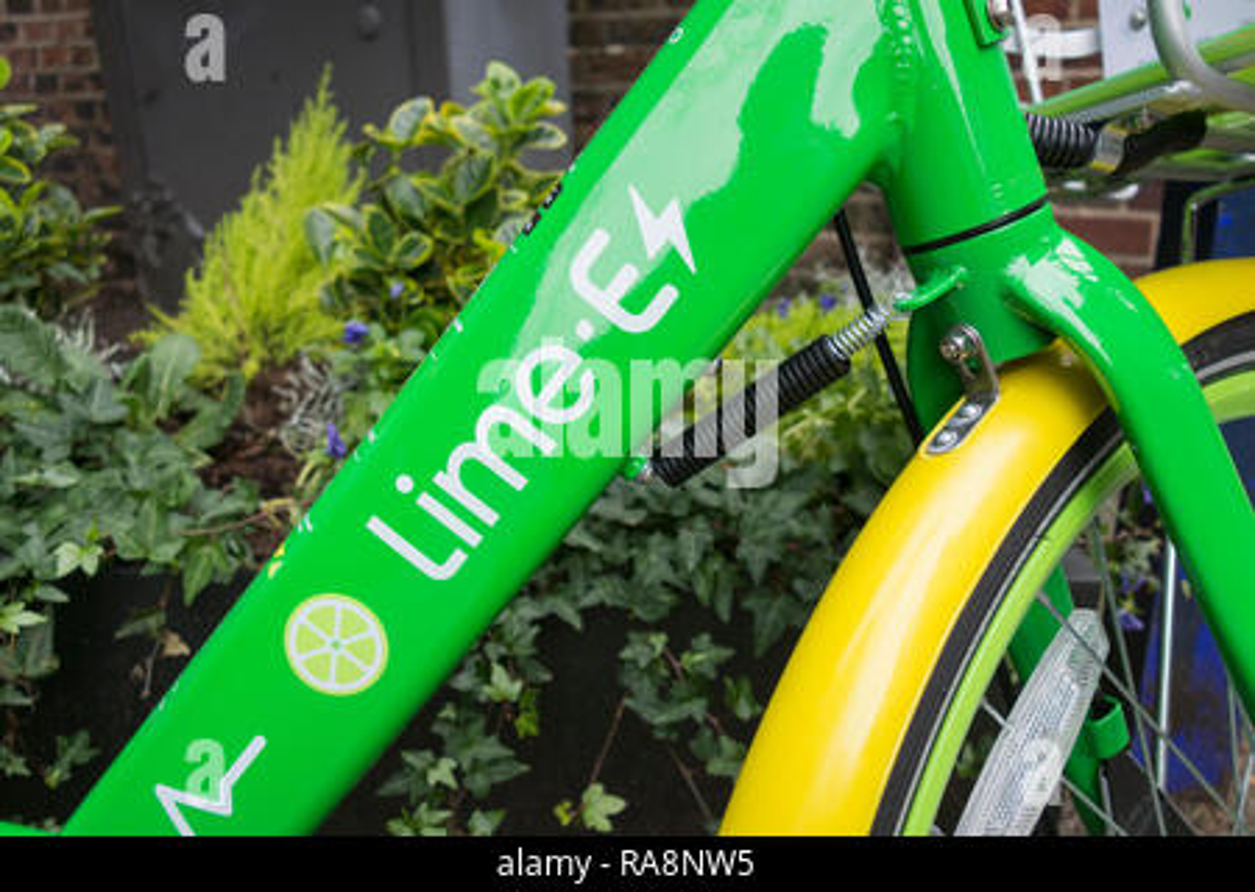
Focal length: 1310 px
**Question:** how wide the lime slice logo is in centimeters?
**Answer:** 4.0

**Question:** At what distance from the camera does the lime slice logo appear in centimeters?
**Answer:** 49.5

**Question:** Calculate the distance from the lime slice logo near (336, 645) to the black brake cable near (882, 338). Report lengths in centimeters.
**Answer:** 25.6

**Question:** What distance is the black brake cable from the camera at in centimeters?
**Answer:** 55.2

